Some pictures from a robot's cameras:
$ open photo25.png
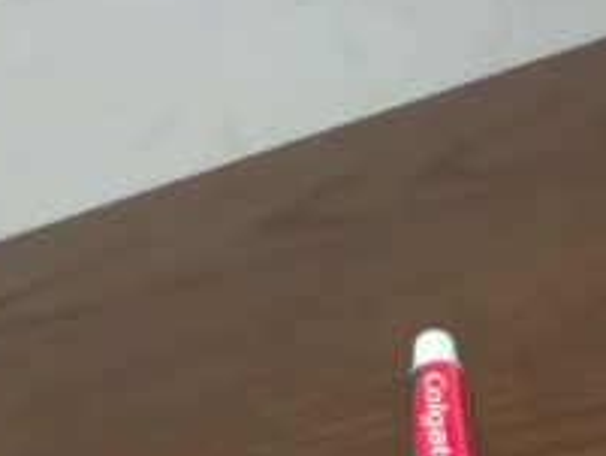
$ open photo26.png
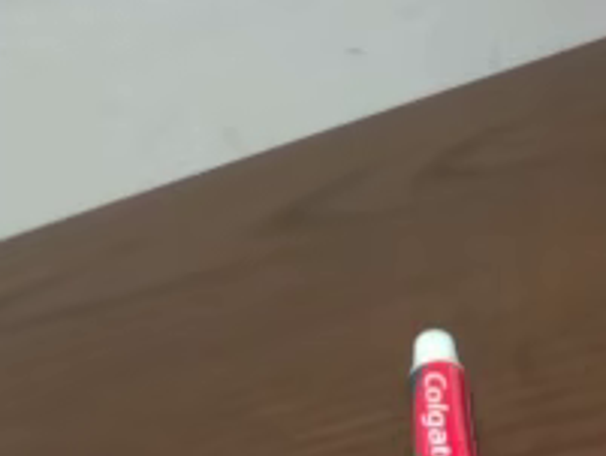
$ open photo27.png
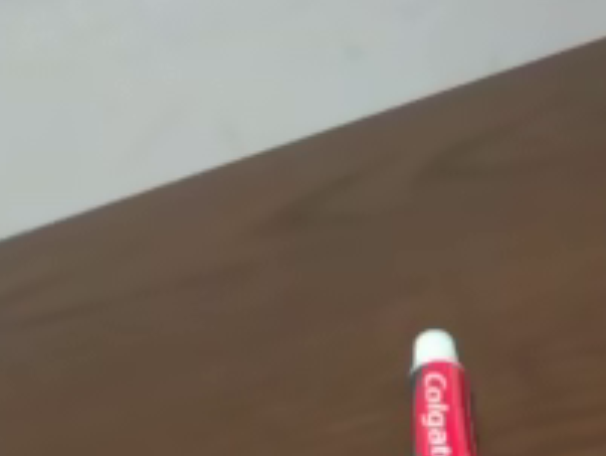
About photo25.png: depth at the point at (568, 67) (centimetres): 58.4
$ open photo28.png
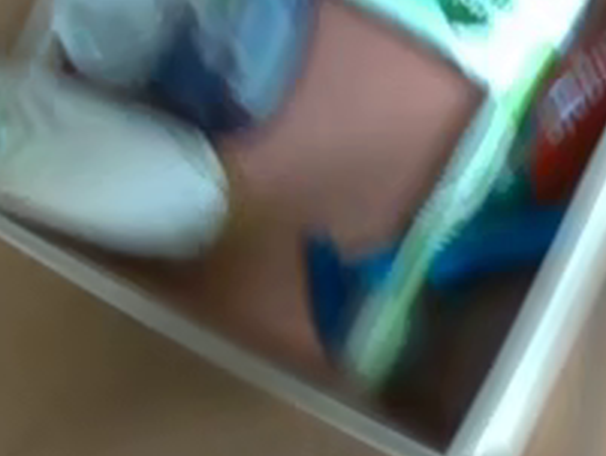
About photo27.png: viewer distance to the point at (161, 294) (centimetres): 52.6
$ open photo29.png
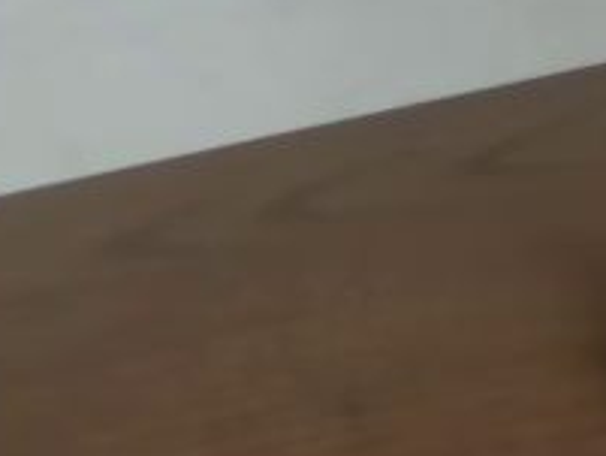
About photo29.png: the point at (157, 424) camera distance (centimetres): 40.2
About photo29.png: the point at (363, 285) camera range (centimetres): 46.3
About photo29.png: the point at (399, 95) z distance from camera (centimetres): 63.0
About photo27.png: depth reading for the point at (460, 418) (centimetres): 33.7
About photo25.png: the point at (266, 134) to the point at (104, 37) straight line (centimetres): 11.4
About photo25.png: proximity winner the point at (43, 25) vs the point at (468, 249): point at (468, 249)
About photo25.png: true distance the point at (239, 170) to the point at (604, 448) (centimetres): 34.6
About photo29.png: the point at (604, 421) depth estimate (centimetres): 35.2
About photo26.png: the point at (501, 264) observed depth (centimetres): 43.6
